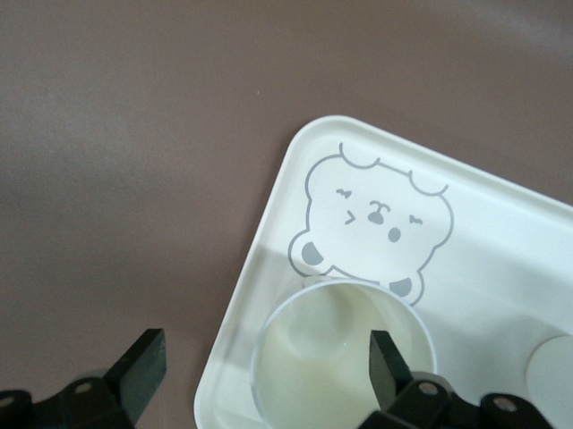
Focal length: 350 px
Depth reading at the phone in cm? I can't answer that: there isn't a phone in the photo.
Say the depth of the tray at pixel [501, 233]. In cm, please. I'd say 23.3 cm.
